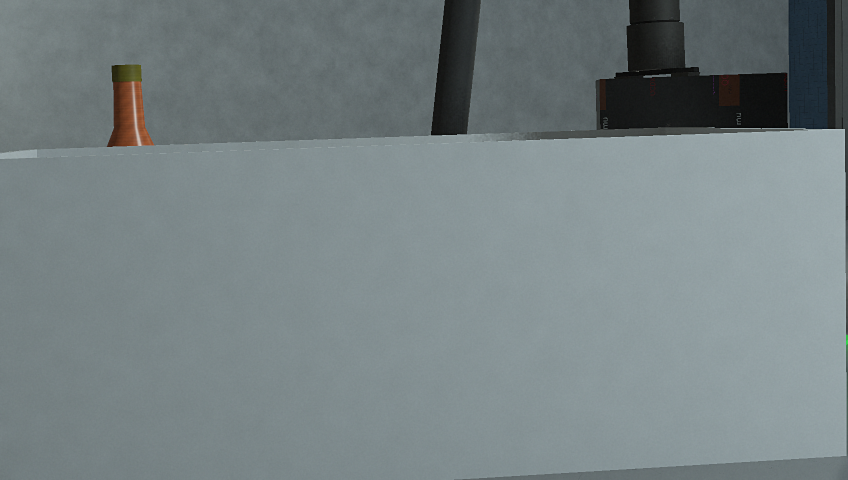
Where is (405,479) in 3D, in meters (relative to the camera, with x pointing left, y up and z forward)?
(0.012, -0.156, 0.875)

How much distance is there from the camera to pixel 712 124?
140.9 centimetres

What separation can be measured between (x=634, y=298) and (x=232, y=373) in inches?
10.47

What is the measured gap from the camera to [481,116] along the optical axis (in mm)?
4390

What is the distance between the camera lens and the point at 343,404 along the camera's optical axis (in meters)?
0.867

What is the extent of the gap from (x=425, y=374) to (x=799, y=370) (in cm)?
25.2

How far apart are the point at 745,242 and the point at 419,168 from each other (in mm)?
222

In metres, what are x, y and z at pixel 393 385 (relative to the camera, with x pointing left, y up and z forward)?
(0.020, -0.094, 0.869)

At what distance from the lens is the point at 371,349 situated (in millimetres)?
866

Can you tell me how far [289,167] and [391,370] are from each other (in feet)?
0.481

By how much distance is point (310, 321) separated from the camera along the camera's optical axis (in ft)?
2.821

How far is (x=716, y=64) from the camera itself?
491.7 centimetres

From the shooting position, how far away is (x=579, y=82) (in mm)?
4592

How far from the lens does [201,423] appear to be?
85.8cm

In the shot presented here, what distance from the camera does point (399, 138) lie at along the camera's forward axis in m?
1.248

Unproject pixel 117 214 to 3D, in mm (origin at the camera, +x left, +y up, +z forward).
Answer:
(192, 16, 841)

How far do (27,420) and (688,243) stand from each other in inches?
17.33

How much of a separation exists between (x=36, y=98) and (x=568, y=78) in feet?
5.942
